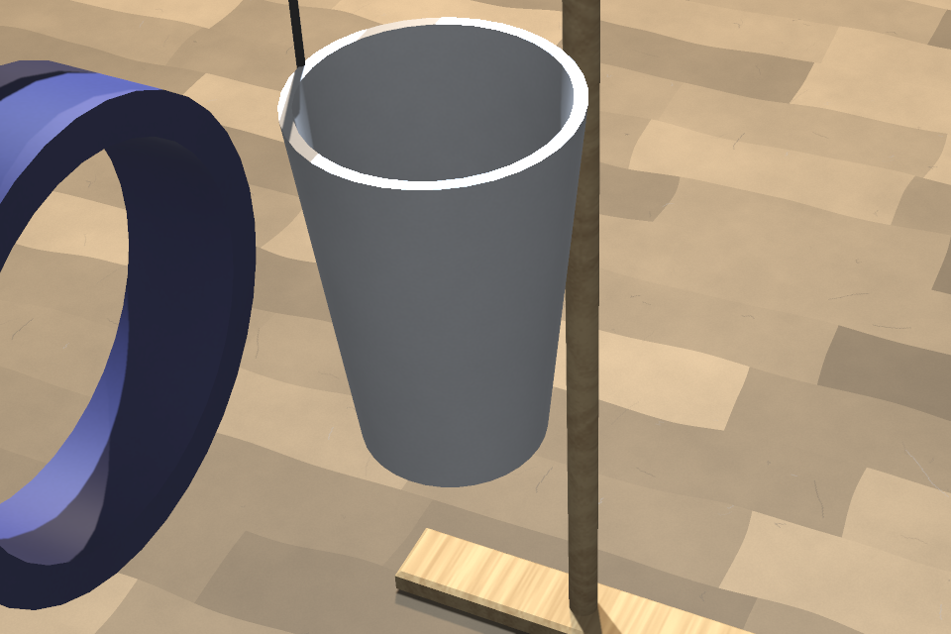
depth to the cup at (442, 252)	14.4 inches
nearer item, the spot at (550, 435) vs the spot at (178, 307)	the spot at (178, 307)
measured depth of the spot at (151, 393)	13.5 inches
